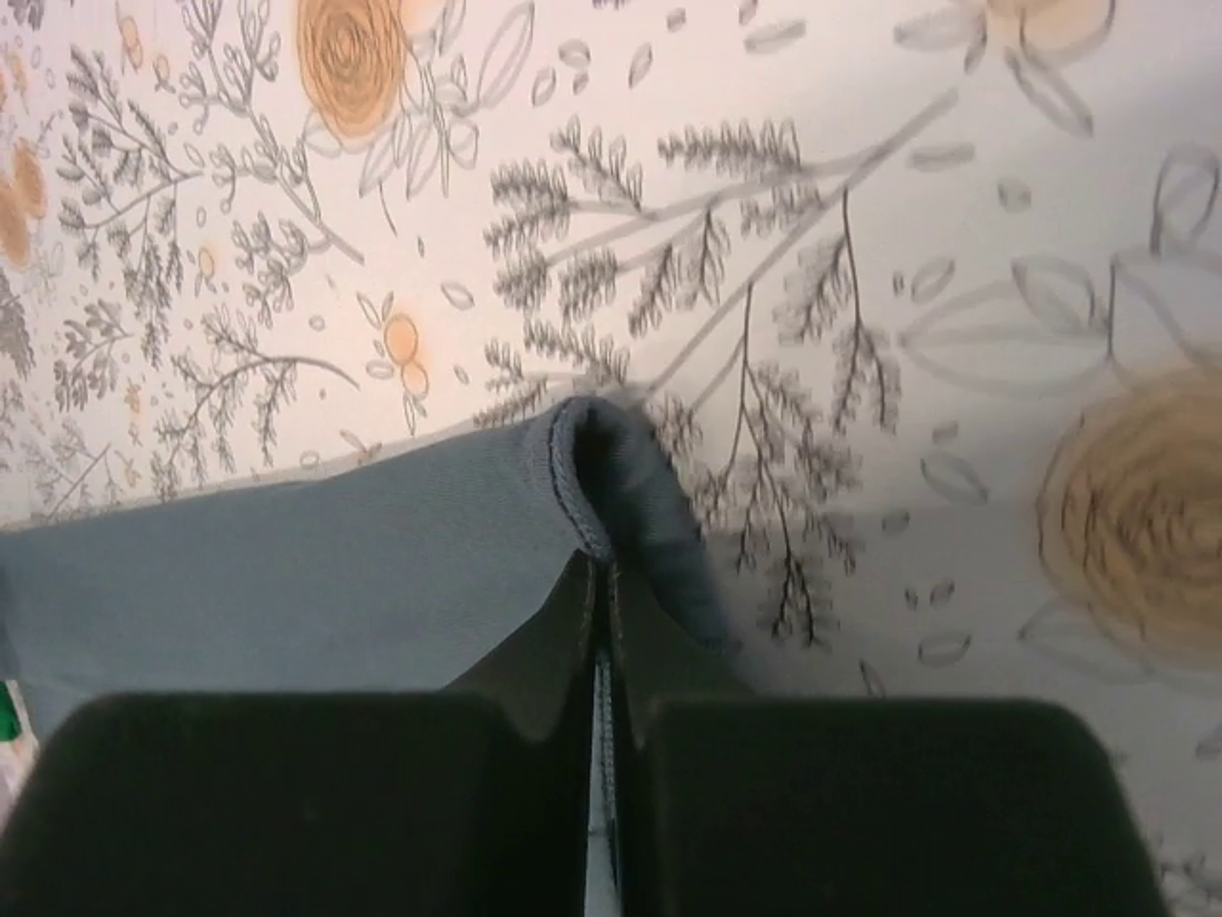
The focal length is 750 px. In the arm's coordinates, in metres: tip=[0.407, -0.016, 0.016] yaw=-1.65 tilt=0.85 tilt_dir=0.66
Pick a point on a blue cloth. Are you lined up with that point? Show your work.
Blue cloth: at (375, 577)
Where the gripper would land if lowered vertically: (619, 555)
Error right in the image ≈ -0.081 m
Error up in the image ≈ -0.027 m
Image right, in the arm's axes = (cos(yaw), sin(yaw)) = (cos(-1.65), sin(-1.65)) = (-0.079, -0.997)
Image up, in the arm's axes = (-sin(yaw), cos(yaw)) = (0.997, -0.079)
Move = error right · image right + error up · image up = -0.081 · (-0.079, -0.997) + (-0.027) · (0.997, -0.079) = (-0.021, 0.083) m
Goal = tip + move = (0.407, -0.016) + (-0.021, 0.083) = (0.386, 0.067) m
Distance to move = √((-0.021)² + 0.083²) = 0.086 m
Lined up (within 0.02 m)? 0.086 ≥ 0.02, so no
